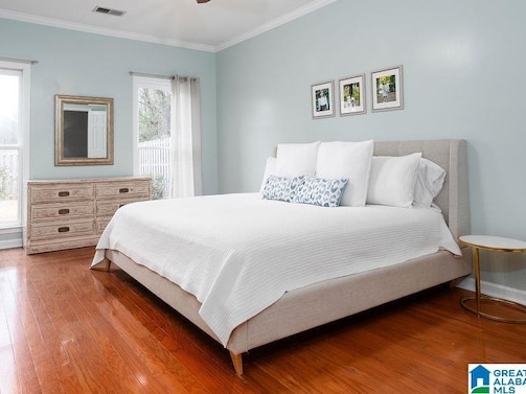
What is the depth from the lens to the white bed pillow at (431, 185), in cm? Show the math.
Edges: (430, 160), (422, 207)
True size across the line of sight ≈ 37.5 cm
Size in pixels = √((430 - 422)² + (207 - 160)²) = 48 px
Focal length ≈ 360 px
Depth = focal length · true size / size in pixels = 360 · 37.5 / 48 = 281.2 cm
